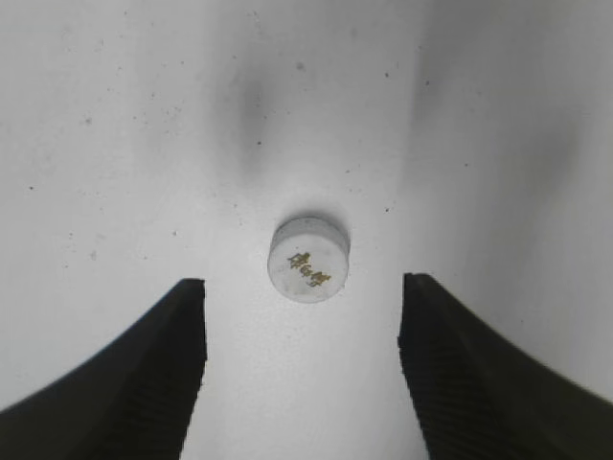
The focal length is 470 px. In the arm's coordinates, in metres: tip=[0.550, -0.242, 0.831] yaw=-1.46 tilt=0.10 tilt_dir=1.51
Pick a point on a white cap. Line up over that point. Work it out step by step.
White cap: at (309, 249)
Going straight down, the gripper lands at: (314, 232)
Error right in the image: about -0.002 m
Error up in the image: about -0.006 m
Image right, in the arm's axes = (cos(yaw), sin(yaw)) = (cos(-1.46), sin(-1.46)) = (0.111, -0.994)
Image up, in the arm's axes = (-sin(yaw), cos(yaw)) = (0.994, 0.111)
Move = error right * image right + error up * image up = -0.002 * (0.111, -0.994) + (-0.006) * (0.994, 0.111) = (-0.006, 0.001) m
Target = tip + move = (0.550, -0.242) + (-0.006, 0.001) = (0.544, -0.241) m
Distance to move = sqrt((-0.006)^2 + 0.001^2) = 0.006 m
Lined up already (within 0.02 m)? 0.006 < 0.02, so yes
